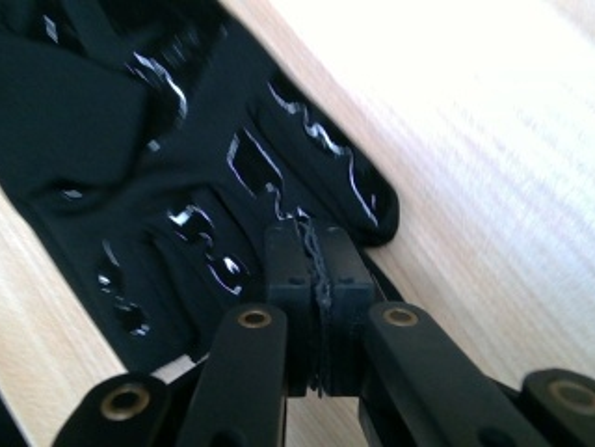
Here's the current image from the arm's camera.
### Estimate depth: the spot at pixel (4, 194). I need it in cm. Digits only.
14

### Estimate depth: the spot at pixel (555, 228). I need it in cm. Digits only.
12

### Estimate depth: the spot at pixel (108, 179). I need it in cm. Digits only.
11

### Estimate depth: the spot at pixel (166, 276). I need it in cm. Digits only.
10

### Estimate depth: the spot at pixel (246, 230). I need it in cm. Digits only.
10

### Estimate depth: the spot at pixel (250, 73). I need it in cm. Digits only.
11

### What is the depth value of the spot at pixel (432, 220), in cm? Digits only.
12

### How long would a straight line from the spot at pixel (432, 220) to the spot at pixel (250, 73) be, in cm? Digits only.
7

